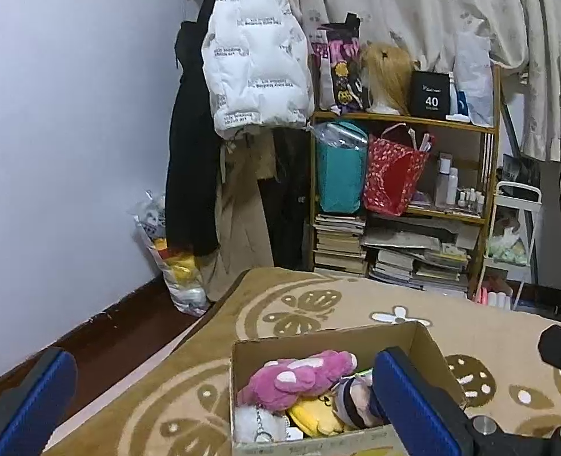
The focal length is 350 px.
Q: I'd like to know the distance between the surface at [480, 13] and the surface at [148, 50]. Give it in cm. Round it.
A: 131
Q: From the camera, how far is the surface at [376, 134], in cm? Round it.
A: 121
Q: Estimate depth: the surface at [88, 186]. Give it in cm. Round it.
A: 108
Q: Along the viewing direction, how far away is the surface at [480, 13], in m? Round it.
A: 0.99
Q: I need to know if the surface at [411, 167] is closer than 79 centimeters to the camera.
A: No.
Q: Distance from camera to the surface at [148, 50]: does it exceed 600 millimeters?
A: Yes.
